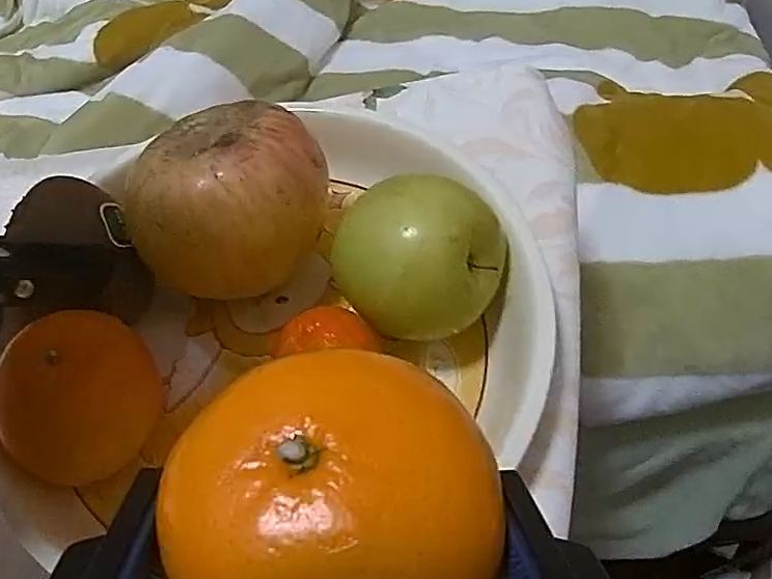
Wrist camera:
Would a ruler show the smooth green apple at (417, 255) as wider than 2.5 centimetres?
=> yes
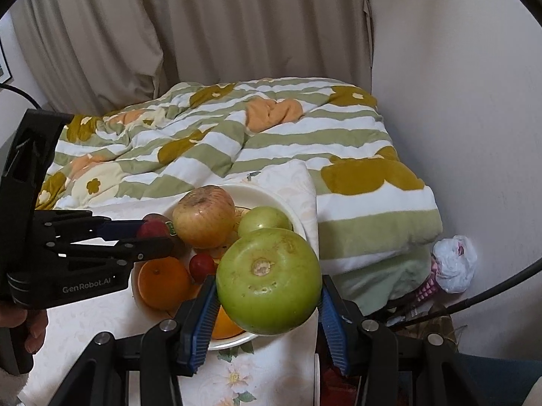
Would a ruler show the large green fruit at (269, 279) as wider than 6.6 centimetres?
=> no
